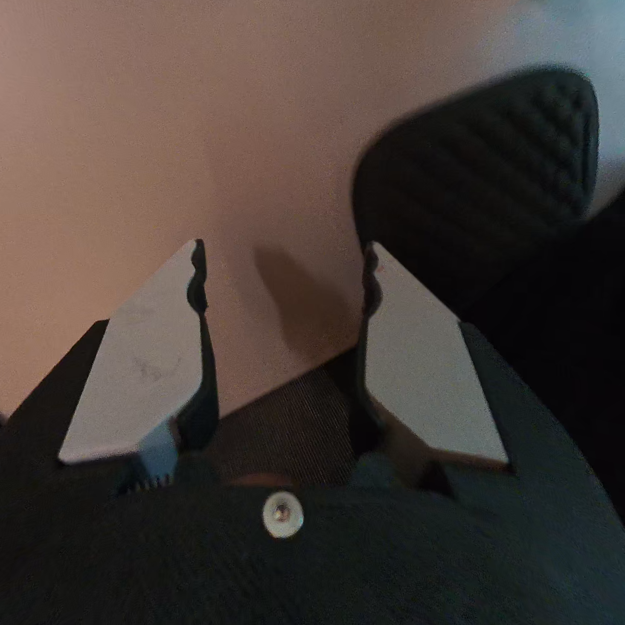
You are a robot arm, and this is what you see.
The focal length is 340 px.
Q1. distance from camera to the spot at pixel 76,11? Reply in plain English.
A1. The z-distance from the camera to the spot at pixel 76,11 is 5.1 inches.

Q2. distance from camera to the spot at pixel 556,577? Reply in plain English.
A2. The z-distance from the camera to the spot at pixel 556,577 is 2.1 inches.

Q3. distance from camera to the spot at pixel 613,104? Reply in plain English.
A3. The z-distance from the camera to the spot at pixel 613,104 is 10.0 inches.

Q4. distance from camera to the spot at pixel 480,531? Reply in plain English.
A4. The z-distance from the camera to the spot at pixel 480,531 is 2.1 inches.

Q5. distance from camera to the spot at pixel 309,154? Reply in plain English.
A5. The z-distance from the camera to the spot at pixel 309,154 is 7.6 inches.

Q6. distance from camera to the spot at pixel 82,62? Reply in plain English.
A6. The z-distance from the camera to the spot at pixel 82,62 is 5.5 inches.

